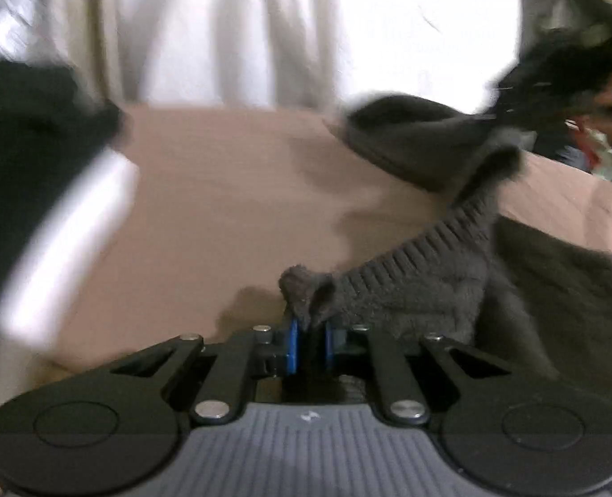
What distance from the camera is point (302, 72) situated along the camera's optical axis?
0.62 m

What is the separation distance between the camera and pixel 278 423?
6.0 cm

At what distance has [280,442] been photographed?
0.06 meters

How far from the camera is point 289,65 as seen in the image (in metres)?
0.62

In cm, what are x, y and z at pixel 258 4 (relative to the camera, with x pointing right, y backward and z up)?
(-10.2, -57.2, 52.3)

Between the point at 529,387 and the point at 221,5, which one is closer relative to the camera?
the point at 529,387

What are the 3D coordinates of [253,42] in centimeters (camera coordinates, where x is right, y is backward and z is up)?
(-11.4, -61.8, 44.3)

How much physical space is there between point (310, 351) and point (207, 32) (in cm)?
77.2

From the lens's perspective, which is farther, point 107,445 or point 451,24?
point 451,24

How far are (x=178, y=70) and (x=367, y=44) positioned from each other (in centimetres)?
44.1

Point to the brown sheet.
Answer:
(223, 209)

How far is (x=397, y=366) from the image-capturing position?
0.08 meters

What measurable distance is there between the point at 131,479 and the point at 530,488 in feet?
0.22

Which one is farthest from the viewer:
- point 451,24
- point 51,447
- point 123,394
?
point 451,24

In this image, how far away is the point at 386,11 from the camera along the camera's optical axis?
53.9cm

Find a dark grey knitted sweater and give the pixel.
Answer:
(429,267)

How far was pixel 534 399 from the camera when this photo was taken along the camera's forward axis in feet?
0.18

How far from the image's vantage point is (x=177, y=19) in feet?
2.03
